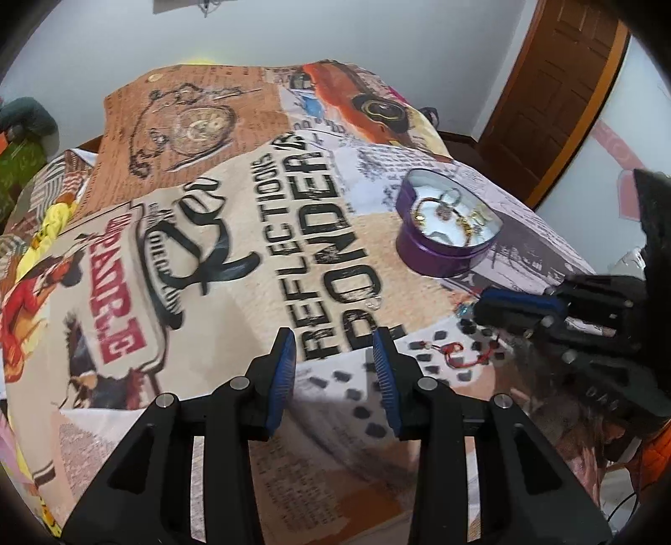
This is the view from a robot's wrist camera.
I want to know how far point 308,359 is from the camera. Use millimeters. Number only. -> 129
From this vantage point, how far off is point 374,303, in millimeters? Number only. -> 164
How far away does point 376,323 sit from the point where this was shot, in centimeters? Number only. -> 15.6
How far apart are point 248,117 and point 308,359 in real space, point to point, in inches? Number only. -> 16.3
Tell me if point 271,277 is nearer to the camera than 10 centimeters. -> Nope.
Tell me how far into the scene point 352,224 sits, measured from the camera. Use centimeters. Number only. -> 20.6
